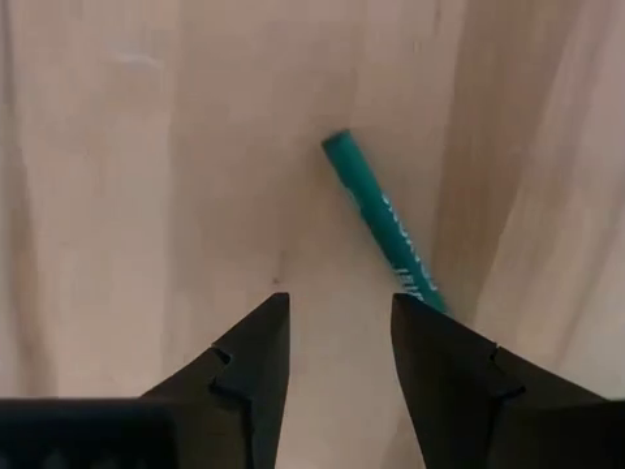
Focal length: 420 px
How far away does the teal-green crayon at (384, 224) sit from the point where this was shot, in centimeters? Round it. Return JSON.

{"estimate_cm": 11}

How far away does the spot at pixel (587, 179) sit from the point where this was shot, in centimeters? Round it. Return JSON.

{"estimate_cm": 11}

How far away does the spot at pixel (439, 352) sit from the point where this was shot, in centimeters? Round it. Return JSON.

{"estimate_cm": 8}

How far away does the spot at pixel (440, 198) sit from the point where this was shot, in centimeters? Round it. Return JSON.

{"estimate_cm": 11}

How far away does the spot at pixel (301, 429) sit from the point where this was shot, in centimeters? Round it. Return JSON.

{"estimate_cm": 14}

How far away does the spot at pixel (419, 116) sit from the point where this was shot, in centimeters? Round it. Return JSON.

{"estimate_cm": 11}

